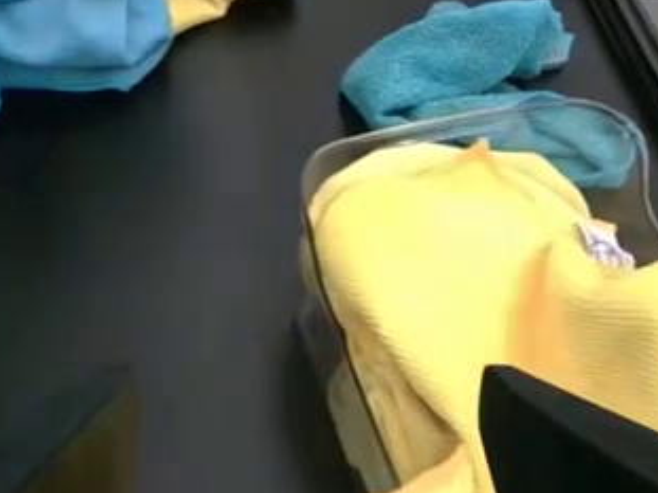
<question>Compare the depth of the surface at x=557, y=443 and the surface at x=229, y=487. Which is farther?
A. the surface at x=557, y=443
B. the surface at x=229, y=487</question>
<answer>B</answer>
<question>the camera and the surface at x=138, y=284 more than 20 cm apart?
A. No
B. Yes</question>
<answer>B</answer>
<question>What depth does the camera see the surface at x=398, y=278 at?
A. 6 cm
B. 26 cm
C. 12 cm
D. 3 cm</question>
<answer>B</answer>
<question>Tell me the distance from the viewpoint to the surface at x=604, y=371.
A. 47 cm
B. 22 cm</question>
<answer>B</answer>
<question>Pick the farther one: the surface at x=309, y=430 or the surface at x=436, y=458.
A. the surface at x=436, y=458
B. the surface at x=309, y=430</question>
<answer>B</answer>
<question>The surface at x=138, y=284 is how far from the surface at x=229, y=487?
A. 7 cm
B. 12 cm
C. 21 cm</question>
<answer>B</answer>
